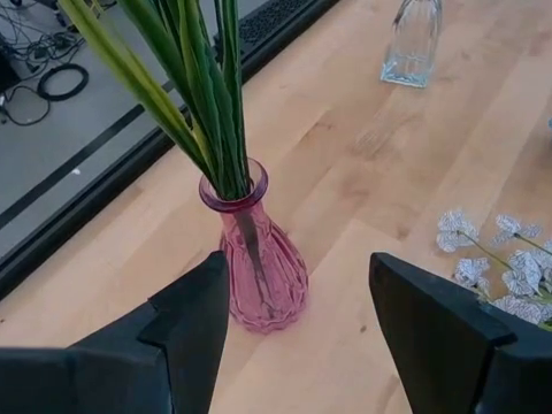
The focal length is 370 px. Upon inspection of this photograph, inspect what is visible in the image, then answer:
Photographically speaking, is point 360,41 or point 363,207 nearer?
point 363,207

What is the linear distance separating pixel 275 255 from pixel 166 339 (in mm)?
174

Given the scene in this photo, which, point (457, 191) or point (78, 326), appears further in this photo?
point (457, 191)

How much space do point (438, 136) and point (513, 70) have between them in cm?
14.0

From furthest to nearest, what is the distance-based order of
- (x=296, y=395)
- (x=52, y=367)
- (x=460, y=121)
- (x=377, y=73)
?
(x=377, y=73) → (x=460, y=121) → (x=296, y=395) → (x=52, y=367)

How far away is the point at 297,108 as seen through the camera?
42.2cm

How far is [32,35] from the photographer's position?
7.511ft

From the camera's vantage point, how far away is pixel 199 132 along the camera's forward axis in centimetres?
15.6

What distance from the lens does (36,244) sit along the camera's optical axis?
1.082 feet

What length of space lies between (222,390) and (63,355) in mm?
255

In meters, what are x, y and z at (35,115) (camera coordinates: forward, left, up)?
(1.857, 1.230, 0.468)

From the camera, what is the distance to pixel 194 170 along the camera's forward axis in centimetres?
38.3

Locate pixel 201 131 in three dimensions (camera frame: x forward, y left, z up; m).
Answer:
(0.154, 0.031, 0.031)

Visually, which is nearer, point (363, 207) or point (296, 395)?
point (296, 395)

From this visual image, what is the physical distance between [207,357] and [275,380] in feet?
0.666

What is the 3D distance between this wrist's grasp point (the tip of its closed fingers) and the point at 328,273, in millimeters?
203

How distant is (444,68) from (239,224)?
14.35 inches

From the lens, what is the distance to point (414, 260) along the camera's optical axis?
0.306m

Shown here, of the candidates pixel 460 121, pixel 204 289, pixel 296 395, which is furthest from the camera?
pixel 460 121

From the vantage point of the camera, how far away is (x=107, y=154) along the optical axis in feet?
5.369

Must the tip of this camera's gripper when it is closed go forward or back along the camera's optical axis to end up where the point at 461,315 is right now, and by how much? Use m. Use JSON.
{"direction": "back", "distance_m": 0.042}

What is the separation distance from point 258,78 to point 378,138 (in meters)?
0.171

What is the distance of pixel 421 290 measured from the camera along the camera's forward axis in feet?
0.258

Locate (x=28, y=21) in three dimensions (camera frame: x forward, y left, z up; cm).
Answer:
(239.5, 163.3, 122.5)

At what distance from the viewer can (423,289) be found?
0.079 metres

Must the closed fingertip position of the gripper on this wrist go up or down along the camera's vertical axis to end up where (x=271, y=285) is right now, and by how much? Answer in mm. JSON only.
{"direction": "down", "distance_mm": 32}

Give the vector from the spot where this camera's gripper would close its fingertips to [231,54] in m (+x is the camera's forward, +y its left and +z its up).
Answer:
(0.034, 0.024, 0.079)
